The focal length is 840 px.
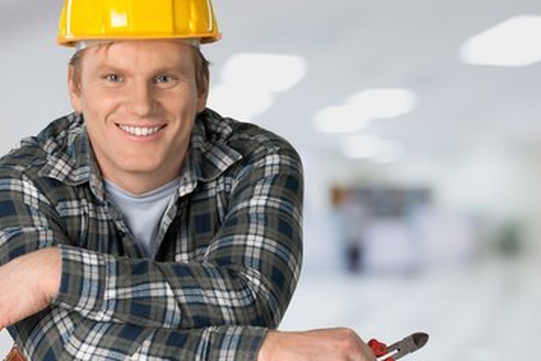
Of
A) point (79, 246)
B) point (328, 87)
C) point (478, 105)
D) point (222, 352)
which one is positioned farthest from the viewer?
point (478, 105)

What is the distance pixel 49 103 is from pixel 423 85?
5.52 metres

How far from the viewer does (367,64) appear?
780cm

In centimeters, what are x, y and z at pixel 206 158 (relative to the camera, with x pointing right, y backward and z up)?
(-10, -133, 3)

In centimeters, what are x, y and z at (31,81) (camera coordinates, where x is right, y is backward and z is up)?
(-131, -466, 54)

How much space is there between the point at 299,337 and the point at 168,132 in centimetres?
37

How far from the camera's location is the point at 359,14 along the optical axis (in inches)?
224

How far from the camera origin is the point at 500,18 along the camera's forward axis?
654cm

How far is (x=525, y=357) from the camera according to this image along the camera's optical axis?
24.3 feet

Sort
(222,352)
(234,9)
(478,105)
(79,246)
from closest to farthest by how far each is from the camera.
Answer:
(222,352) < (79,246) < (234,9) < (478,105)

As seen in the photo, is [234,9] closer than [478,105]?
Yes

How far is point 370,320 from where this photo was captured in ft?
30.4

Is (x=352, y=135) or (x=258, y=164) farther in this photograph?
(x=352, y=135)

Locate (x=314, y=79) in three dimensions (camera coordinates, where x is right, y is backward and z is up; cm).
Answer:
(41, -801, 95)

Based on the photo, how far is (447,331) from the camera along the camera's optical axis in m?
8.83

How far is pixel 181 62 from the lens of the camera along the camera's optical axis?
1220mm

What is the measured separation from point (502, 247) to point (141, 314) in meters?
19.5

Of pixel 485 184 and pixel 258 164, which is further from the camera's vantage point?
pixel 485 184

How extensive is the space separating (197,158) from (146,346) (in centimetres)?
36

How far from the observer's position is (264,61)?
6.87 meters

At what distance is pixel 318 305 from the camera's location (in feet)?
35.8

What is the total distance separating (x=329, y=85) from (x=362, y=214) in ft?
26.0

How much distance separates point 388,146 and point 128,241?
51.7 feet
